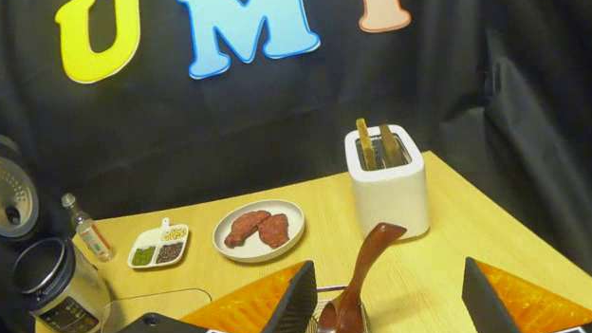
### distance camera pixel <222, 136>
~85.6 centimetres

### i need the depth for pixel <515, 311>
~7.5 centimetres

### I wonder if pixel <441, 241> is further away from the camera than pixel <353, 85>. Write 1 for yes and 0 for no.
0

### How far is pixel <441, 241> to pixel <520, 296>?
~42.5 centimetres

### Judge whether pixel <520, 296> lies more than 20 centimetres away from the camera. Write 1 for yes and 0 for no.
0

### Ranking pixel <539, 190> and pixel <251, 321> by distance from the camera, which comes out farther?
pixel <539, 190>

